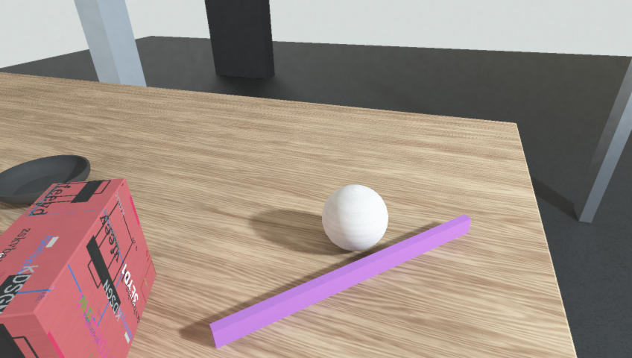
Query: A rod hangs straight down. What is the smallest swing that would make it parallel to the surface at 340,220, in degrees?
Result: 26
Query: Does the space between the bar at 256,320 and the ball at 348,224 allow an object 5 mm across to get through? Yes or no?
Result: yes
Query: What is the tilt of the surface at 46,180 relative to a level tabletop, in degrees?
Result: 0
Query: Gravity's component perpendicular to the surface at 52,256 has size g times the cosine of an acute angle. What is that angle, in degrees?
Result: 0
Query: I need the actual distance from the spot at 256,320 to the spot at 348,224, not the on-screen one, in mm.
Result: 102
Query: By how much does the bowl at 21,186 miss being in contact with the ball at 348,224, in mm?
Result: 290
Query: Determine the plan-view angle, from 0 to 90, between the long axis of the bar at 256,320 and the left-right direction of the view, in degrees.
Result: 30
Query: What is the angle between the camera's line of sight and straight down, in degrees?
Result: 60
